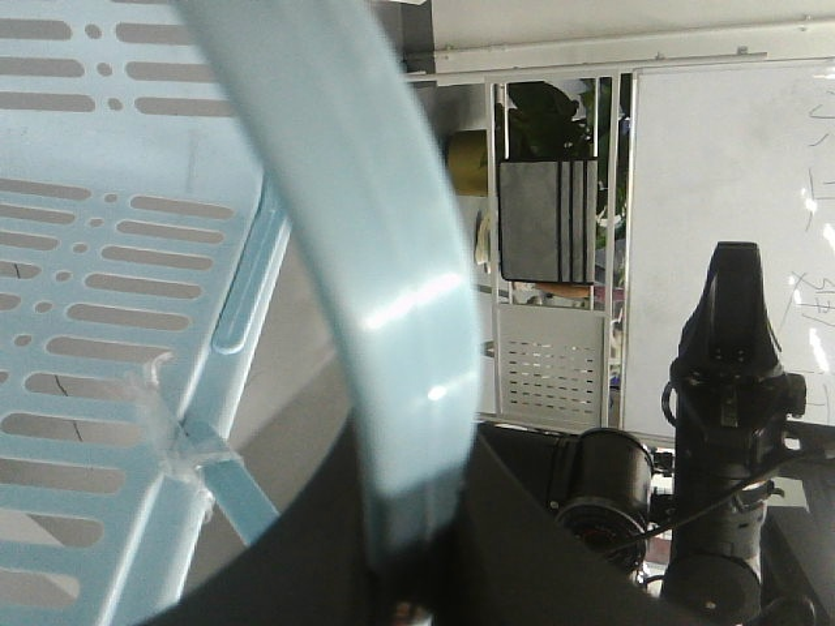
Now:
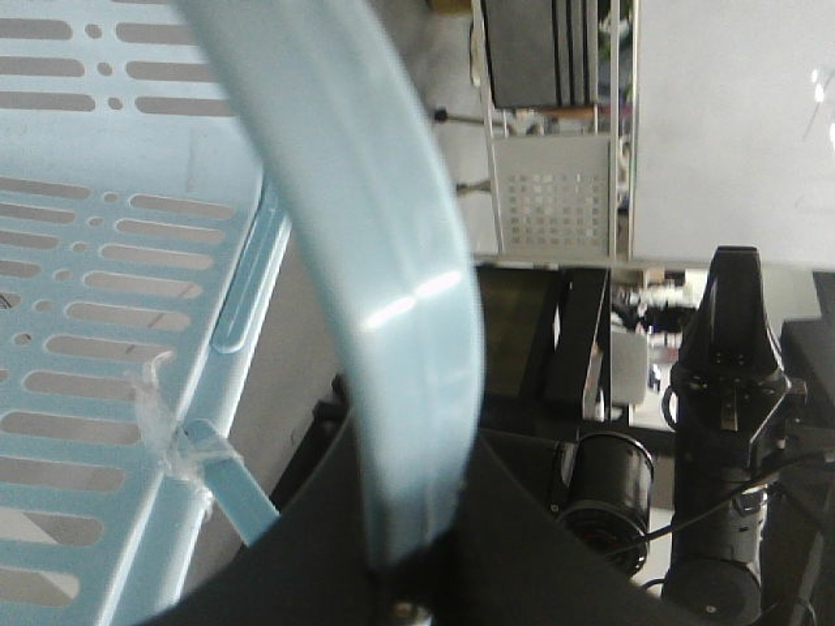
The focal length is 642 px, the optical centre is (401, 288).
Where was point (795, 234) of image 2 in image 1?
hidden
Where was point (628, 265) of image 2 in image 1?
hidden
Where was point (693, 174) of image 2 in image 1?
hidden
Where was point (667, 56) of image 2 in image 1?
[656, 250]
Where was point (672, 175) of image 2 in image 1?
[661, 354]
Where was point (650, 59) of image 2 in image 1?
[641, 251]
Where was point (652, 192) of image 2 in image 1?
[643, 368]
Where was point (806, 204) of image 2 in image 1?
hidden
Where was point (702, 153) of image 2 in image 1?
hidden
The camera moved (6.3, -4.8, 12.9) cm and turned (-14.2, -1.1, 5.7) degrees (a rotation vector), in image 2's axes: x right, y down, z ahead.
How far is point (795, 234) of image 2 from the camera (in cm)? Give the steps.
Match in image 1: hidden, so can't triangulate
Depth: about 189.9 cm
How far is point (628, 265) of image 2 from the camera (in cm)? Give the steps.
Match in image 1: hidden, so can't triangulate
Depth: about 208.9 cm
